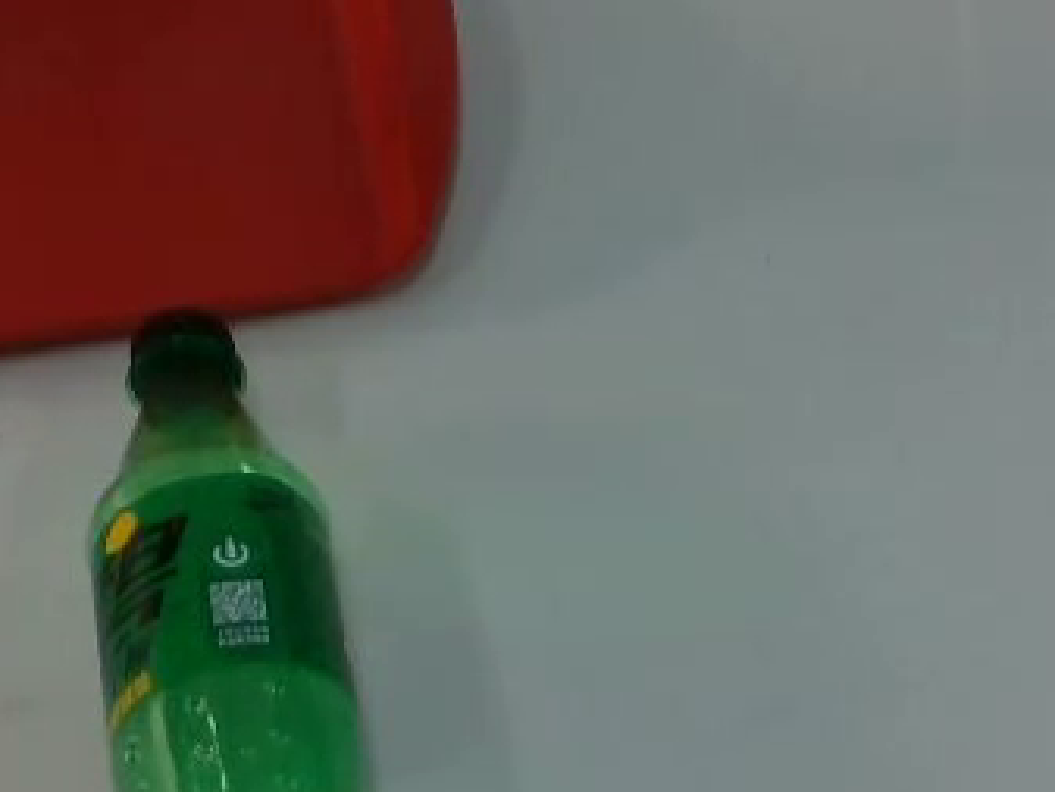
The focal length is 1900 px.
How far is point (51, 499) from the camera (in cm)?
53.9
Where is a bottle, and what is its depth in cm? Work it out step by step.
Pixel: (236, 737)
Endpoints: (114, 757), (357, 738)
Size in the image = √((357 − 114)² + (757 − 738)²) = 244 px
True size ≈ 5.4 cm
Depth = focal length × true size ÷ size in the image = 1900 × 5.4 ÷ 244 = 42.0 cm
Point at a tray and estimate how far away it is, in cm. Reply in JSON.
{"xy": [20, 111], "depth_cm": 64.7}
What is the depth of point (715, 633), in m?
0.497
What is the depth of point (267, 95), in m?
0.645
